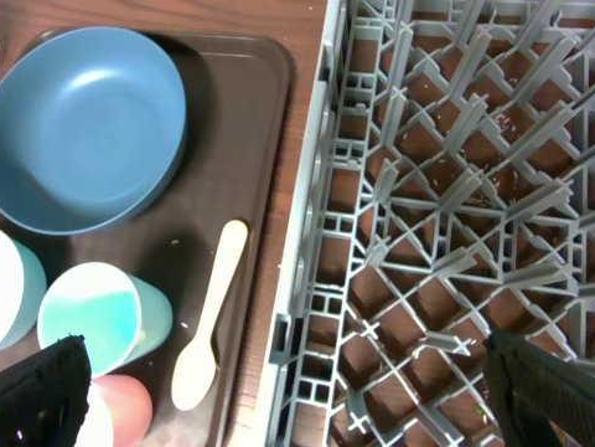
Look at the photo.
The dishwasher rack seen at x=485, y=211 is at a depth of 0.322 m.
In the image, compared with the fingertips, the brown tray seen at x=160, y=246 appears higher.
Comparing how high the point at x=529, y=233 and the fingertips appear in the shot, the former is higher.
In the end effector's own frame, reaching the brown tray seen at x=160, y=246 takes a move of 0.110 m to the left, 0.102 m down and 0.252 m forward.
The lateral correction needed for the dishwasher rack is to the right.
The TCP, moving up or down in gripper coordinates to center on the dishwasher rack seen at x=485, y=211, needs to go 0.055 m down.
